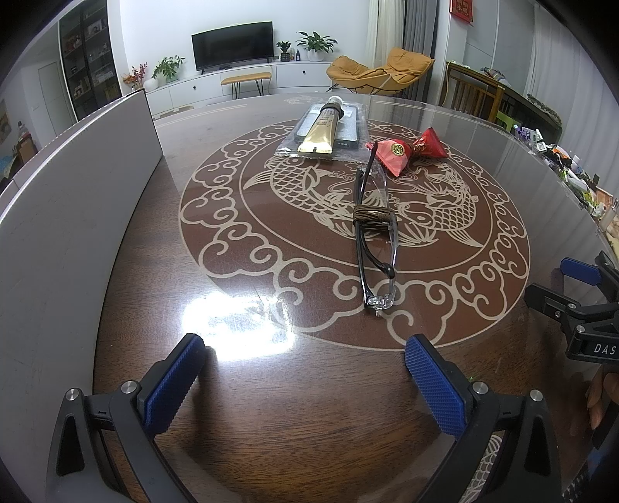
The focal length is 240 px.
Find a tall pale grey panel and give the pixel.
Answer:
(77,201)

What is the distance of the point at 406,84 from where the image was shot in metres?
1.499

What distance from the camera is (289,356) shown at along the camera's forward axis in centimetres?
11.3

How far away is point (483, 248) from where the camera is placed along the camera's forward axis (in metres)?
0.155

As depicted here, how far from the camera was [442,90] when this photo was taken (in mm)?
1642

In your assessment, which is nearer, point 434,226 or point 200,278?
point 200,278

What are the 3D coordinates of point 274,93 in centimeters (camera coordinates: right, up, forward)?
(-33.4, 202.6, 222.4)

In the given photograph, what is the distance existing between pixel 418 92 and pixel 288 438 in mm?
2932

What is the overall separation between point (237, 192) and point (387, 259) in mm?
132

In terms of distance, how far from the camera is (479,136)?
1.121 ft

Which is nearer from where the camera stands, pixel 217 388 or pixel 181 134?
pixel 217 388

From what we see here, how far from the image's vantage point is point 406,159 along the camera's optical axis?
204 mm

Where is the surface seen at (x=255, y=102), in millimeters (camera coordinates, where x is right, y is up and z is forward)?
(-95, 322, 378)

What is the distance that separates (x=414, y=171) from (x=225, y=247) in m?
0.200

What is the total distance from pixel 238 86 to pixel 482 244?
2.899 meters

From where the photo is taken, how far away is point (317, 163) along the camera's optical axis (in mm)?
218

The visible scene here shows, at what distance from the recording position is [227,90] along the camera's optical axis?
2.101 meters

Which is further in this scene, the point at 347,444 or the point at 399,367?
the point at 399,367
